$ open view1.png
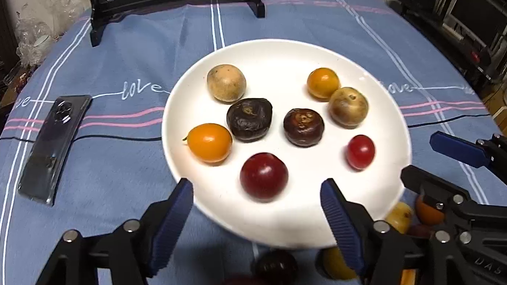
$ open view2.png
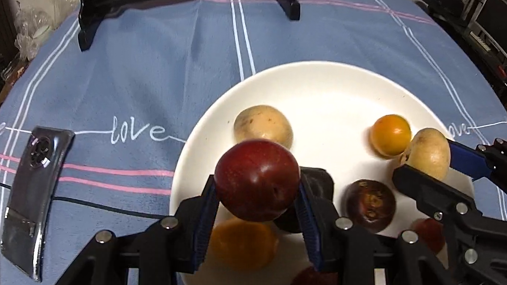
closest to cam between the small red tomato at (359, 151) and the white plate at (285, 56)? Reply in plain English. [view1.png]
The small red tomato.
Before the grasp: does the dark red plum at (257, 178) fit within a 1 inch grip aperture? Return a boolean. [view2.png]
false
